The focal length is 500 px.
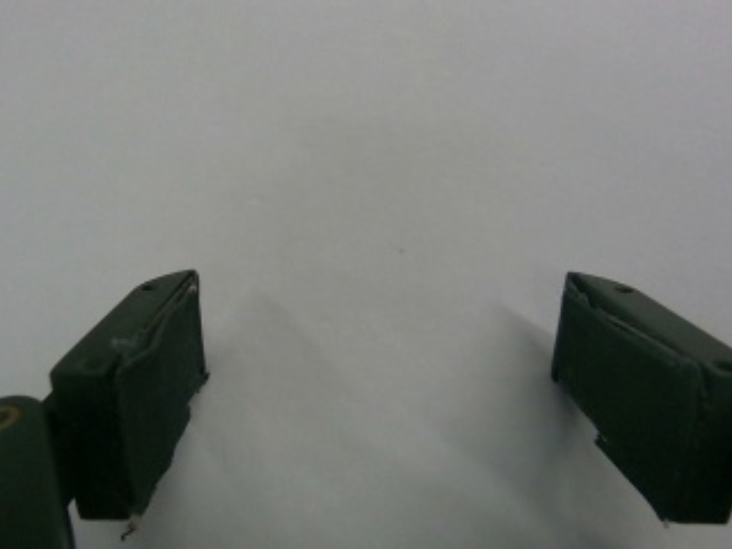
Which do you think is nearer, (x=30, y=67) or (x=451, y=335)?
(x=451, y=335)

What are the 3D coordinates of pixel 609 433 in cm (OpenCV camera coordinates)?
(3.8, 2.5, 7.9)

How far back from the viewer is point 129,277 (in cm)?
11.2

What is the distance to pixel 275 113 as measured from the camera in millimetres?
140

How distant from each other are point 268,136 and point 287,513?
0.311 ft

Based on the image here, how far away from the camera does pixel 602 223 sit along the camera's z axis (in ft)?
0.422

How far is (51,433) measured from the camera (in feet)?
0.198

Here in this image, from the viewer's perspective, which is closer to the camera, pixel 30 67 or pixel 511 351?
pixel 511 351

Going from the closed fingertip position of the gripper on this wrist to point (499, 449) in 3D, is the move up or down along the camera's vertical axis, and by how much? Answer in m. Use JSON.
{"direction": "down", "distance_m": 0.026}

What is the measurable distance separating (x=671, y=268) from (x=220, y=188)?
11.3cm

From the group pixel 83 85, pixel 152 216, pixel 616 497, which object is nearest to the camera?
pixel 616 497

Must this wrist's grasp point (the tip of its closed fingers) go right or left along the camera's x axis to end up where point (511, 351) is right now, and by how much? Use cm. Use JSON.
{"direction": "right", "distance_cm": 2.9}

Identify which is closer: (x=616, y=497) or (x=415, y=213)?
(x=616, y=497)

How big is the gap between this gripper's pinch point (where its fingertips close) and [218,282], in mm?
37

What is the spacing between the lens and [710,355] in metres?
0.065

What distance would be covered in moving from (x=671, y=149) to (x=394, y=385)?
0.105 meters

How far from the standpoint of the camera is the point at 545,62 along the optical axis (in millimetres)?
158

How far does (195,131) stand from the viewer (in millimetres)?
135

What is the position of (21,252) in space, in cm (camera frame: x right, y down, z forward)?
(-8.2, -0.5, 11.3)

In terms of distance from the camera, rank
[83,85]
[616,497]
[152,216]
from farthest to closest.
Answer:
[83,85], [152,216], [616,497]

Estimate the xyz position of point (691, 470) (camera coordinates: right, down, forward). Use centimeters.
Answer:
(4.1, 2.5, 6.5)

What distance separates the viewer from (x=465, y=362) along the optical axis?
0.357 feet

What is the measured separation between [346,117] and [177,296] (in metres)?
0.081

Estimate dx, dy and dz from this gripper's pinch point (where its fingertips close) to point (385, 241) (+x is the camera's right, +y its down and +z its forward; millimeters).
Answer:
(2, -17, 9)

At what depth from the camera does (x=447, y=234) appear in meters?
0.124

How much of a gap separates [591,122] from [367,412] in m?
0.106

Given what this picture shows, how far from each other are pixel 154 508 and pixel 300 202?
0.247ft
